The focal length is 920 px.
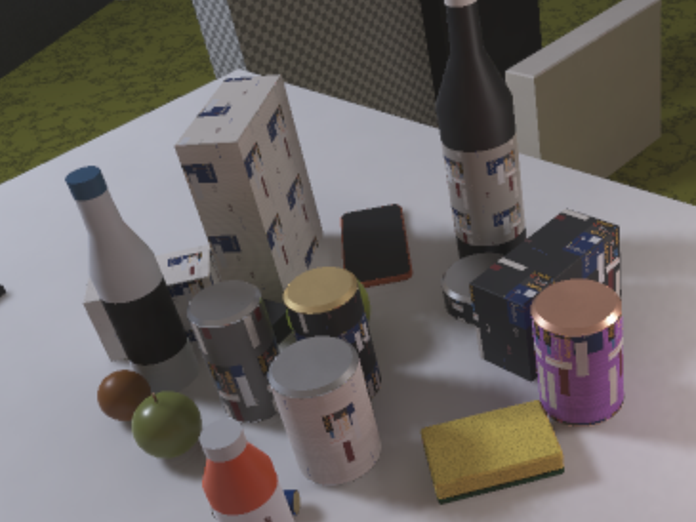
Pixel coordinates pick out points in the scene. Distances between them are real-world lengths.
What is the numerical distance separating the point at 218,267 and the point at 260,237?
67mm

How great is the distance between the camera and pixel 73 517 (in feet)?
2.662

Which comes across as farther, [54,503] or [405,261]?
[405,261]

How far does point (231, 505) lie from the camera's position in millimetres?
654

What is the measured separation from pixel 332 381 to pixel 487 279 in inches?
7.43

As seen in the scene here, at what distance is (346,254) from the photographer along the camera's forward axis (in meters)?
1.056

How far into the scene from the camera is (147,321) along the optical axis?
2.878ft

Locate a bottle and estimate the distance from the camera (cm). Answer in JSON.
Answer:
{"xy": [248, 505], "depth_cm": 65.6}

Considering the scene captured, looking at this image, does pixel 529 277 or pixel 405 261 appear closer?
pixel 529 277

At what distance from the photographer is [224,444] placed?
0.640 metres

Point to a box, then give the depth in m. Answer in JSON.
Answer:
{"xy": [534, 273], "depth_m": 0.815}

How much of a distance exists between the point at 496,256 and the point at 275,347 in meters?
0.255

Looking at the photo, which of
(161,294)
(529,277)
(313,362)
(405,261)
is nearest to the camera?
(313,362)

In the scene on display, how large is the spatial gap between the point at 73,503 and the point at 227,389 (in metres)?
0.165

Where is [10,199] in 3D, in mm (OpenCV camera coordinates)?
(-469, -84, 1360)

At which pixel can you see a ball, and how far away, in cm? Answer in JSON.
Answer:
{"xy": [122, 395], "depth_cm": 87.4}

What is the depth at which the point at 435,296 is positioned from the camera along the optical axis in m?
0.969

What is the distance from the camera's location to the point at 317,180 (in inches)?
48.56

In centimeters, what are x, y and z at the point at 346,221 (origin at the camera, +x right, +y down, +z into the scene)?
(-0.2, -4.6, 111.5)

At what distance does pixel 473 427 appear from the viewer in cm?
76.3
